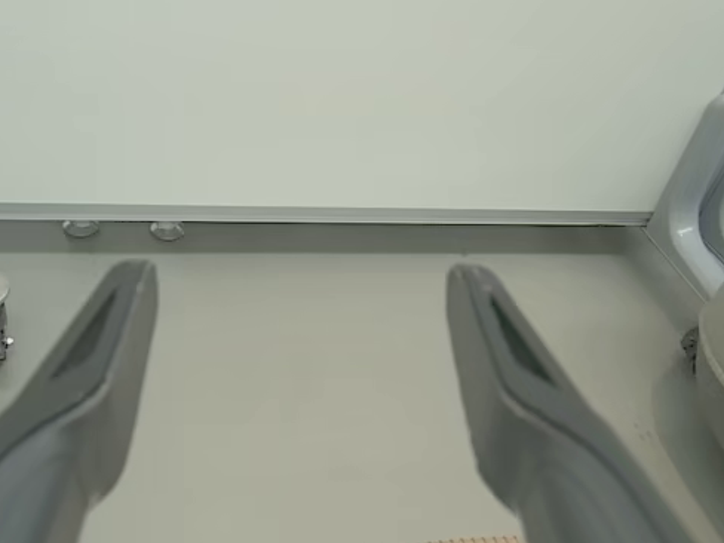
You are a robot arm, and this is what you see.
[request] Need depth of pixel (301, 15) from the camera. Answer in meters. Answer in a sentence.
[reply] The distance between the lens and pixel (301, 15) is 0.621 meters.
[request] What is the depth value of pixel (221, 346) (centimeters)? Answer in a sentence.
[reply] The camera is separated from pixel (221, 346) by 70.0 centimeters.
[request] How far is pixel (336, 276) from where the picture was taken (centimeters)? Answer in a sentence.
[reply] Relative to the camera, pixel (336, 276) sits at a depth of 80.9 centimeters.
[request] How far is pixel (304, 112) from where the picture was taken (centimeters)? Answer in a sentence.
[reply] The depth of pixel (304, 112) is 68.4 centimeters.
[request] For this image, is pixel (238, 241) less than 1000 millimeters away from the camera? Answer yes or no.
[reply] yes
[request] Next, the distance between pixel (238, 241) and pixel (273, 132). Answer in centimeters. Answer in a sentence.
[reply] Measured point to point, pixel (238, 241) and pixel (273, 132) are 17.3 centimeters apart.
